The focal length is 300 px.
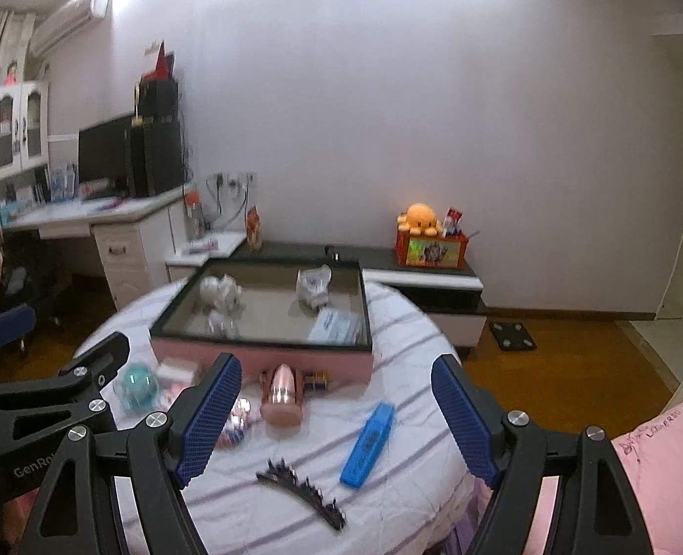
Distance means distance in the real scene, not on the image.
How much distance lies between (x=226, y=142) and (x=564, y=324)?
2411mm

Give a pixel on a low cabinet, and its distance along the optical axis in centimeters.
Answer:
(419, 278), 130.6 centimeters

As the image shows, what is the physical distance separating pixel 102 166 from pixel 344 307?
5.658ft

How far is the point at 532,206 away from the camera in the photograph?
145.3 centimetres

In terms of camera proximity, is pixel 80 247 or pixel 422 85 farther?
pixel 80 247

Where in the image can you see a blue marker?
(368,438)

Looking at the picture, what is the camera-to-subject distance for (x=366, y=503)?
0.692 ft

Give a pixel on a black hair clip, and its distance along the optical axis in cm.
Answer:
[304, 492], 21.5 cm

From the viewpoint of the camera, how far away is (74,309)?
152.8cm

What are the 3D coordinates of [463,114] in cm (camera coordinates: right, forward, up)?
(61.7, 127.4, 81.3)

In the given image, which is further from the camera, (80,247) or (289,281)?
(80,247)

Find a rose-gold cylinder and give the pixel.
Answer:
[284, 393]

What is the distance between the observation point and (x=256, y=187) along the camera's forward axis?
148.9 centimetres

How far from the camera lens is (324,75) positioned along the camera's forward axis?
1.23 m

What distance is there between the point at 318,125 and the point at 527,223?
4.154 ft

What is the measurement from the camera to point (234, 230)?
1.59m

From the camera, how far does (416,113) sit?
1.29 m

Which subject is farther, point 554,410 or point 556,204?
point 556,204

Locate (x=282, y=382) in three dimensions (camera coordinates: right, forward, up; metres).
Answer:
(-0.062, 0.302, -0.110)

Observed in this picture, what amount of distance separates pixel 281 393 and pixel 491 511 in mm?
268

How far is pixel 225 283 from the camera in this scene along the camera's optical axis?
44.9 cm
